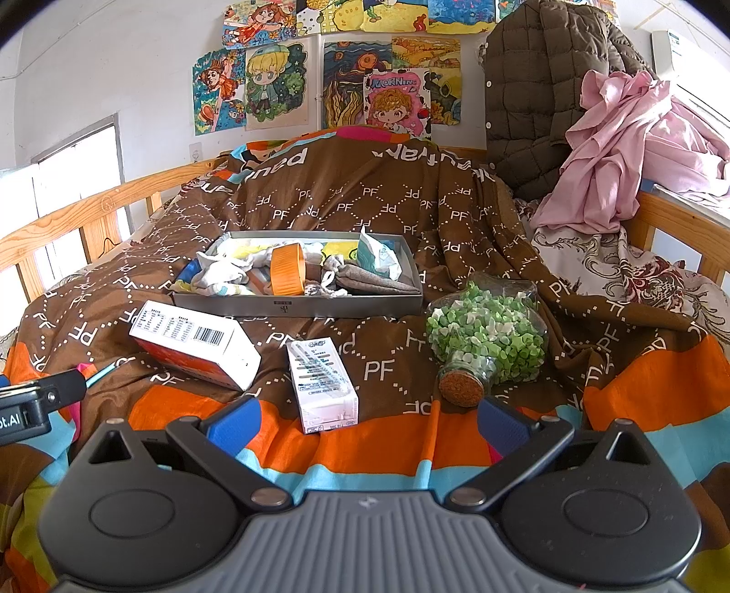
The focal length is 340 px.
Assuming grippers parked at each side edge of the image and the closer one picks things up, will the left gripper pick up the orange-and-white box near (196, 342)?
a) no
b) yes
b) yes
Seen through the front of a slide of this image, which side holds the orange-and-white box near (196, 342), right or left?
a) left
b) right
a) left
